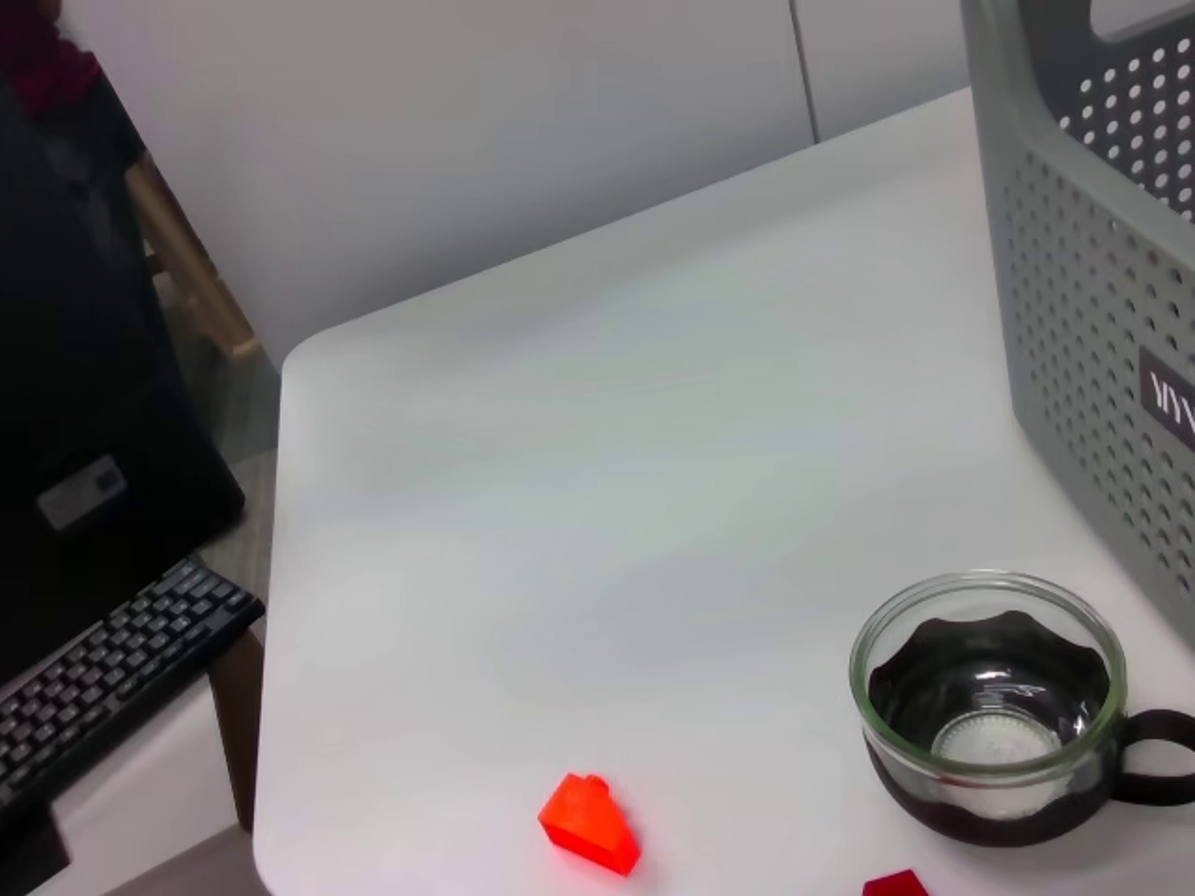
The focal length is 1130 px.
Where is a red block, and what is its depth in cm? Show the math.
Pixel: (583, 820)
Edges: (552, 798), (633, 839)
Size in pixels = √((633 − 552)² + (839 − 798)²) = 91 px
True size ≈ 3.0 cm
Distance from the camera = focal length × true size ÷ size in pixels = 1130 × 3.0 ÷ 91 = 37.3 cm
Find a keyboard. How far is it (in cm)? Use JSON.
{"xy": [114, 676], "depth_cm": 79.1}
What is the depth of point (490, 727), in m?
0.42
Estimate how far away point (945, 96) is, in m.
0.71
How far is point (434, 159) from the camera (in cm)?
69.8
